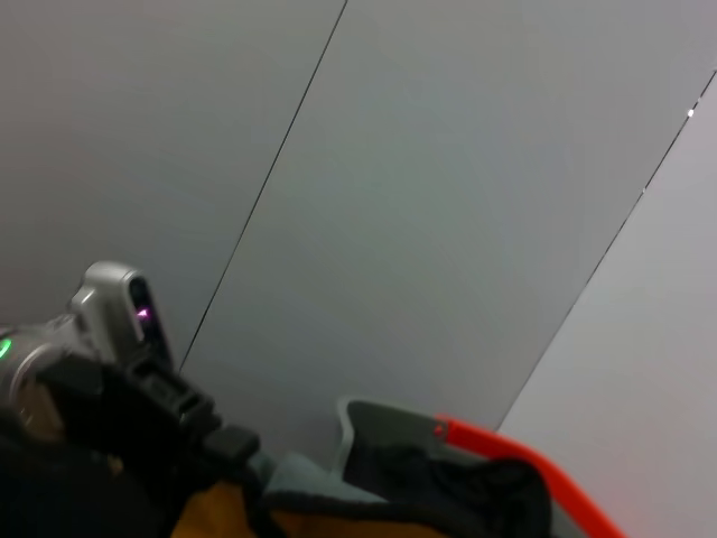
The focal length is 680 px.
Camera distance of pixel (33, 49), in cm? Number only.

59.8

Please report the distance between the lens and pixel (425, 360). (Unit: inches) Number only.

31.7

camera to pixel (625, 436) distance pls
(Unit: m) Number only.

0.677

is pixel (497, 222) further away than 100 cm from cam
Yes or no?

No

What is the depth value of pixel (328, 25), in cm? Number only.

64.5

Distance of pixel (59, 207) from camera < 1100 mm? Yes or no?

Yes

